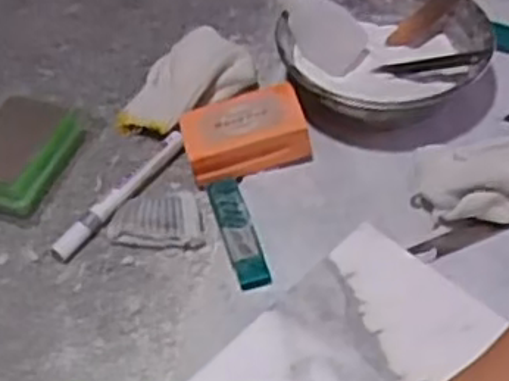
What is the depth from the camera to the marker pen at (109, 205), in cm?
64.8
